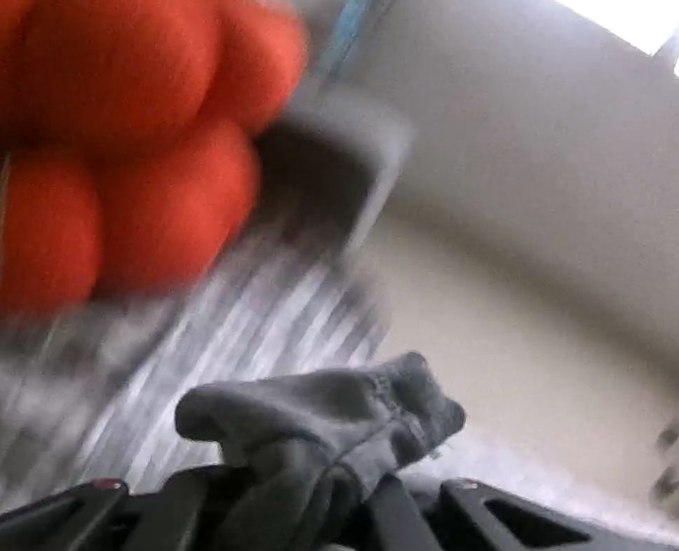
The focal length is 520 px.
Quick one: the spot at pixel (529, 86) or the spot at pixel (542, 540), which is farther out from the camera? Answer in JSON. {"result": "spot at pixel (529, 86)"}
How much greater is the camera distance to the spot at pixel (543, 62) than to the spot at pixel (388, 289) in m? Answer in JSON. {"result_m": 0.28}
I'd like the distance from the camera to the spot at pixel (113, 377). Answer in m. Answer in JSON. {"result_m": 0.31}
